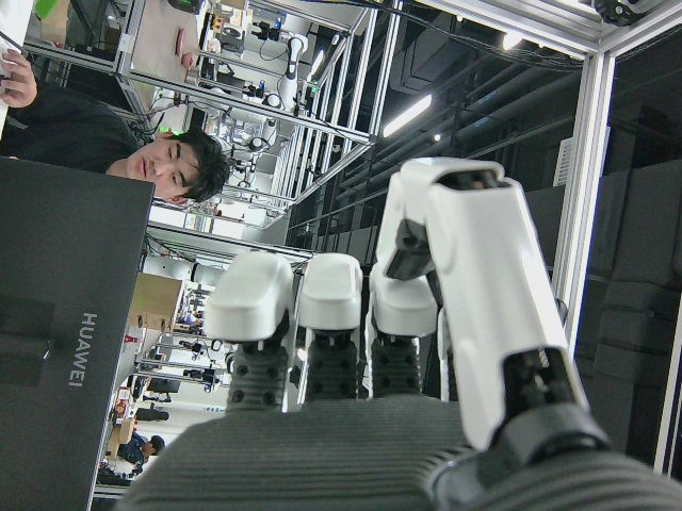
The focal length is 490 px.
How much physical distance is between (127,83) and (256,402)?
94.80 inches

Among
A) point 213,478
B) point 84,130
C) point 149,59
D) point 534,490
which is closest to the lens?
point 534,490

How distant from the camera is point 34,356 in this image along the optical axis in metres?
0.655

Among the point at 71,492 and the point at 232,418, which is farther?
the point at 71,492

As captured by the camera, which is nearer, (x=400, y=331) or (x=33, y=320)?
(x=400, y=331)

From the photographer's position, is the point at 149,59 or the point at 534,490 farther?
the point at 149,59

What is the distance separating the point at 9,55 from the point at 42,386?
793 mm

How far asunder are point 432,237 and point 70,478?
0.779 meters

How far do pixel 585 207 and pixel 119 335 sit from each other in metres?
0.700

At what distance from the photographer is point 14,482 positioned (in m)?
0.680

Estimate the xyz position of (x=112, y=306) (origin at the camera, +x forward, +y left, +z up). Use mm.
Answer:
(736, 342, -70)

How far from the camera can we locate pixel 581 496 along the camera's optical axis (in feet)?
0.279

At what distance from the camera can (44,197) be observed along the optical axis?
74.2 cm

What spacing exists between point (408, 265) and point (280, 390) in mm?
74

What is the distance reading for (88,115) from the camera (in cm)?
140.4

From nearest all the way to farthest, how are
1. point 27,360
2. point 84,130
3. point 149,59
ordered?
1. point 27,360
2. point 84,130
3. point 149,59

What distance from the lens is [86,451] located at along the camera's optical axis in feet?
2.321

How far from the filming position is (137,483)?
96 mm

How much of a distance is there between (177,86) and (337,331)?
7.857 feet

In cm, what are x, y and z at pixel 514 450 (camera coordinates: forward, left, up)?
(8.9, -3.1, -3.5)

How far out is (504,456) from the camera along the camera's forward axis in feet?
0.295

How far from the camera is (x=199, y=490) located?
0.325 ft

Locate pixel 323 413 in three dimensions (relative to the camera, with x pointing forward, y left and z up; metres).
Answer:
(0.115, 0.004, -0.036)
